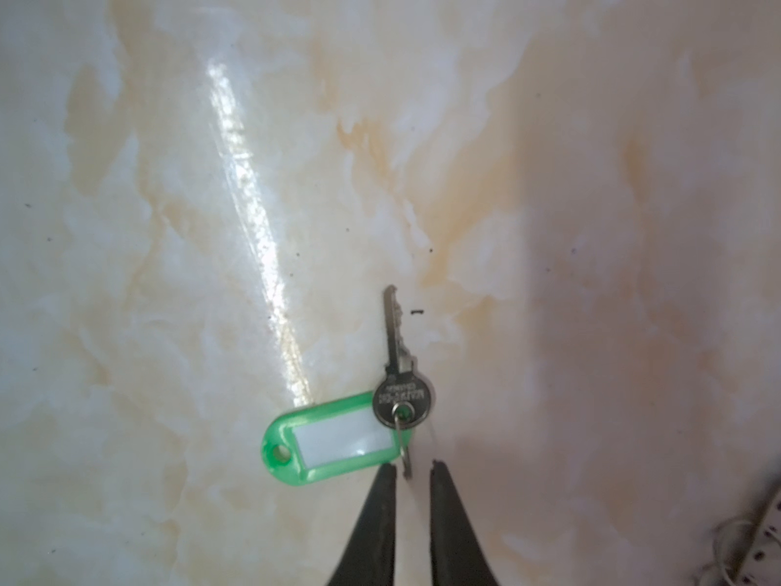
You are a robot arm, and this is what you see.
camera-to-green tag near (337, 442) distance ... 10.6 cm
left/right shift for the green tag near (337, 442) ... 2.3 cm to the left
